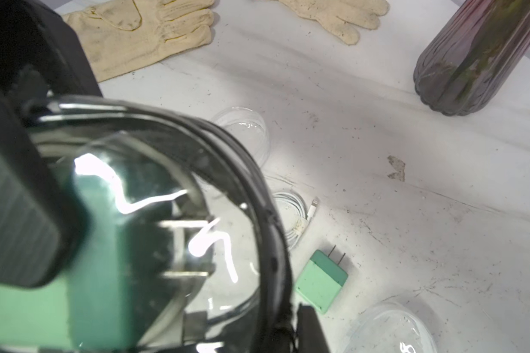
Q1. Relative to the hand, does the mint green plug adapter fall on the left or right?
A1. Right.

Q2. I need the approach-axis distance from the fingertips to the mint green plug adapter. Give it in cm. No need to be exact.
A2. 15 centimeters.

